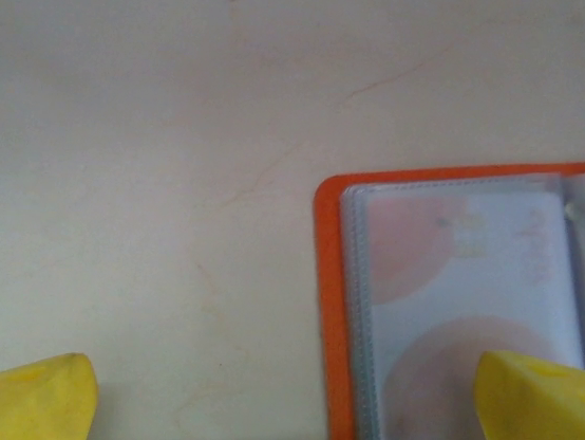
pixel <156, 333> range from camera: 109 mm.
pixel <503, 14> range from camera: 130 mm.
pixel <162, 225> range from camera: 112 mm.
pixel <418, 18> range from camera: 127 mm.
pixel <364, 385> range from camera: 112 mm.
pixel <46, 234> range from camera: 108 mm.
